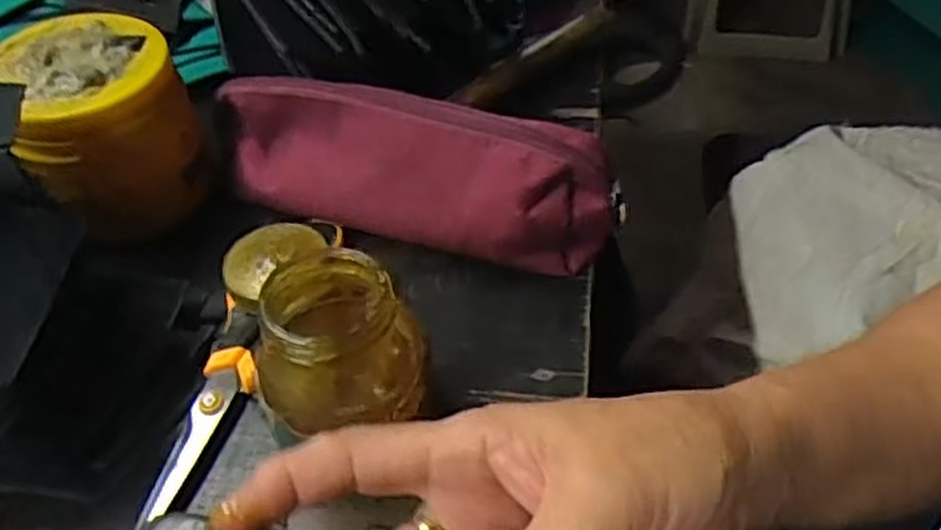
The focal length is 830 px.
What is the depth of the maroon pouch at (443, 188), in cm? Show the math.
Edge pixels: (231, 133), (620, 213)
Actual size ~ 20.4 cm
Size in the image = sqrt((620 - 231)**2 + (213 - 133)**2) = 397 px
Depth = focal length * actual size / size in the image = 830 * 20.4 / 397 = 42.6 cm
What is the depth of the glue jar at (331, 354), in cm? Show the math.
Edge pixels: (335, 248), (335, 429)
Actual size ~ 7.5 cm
Size in the image = 429 - 248 = 181 px
Depth = focal length * actual size / size in the image = 830 * 7.5 / 181 = 34.4 cm
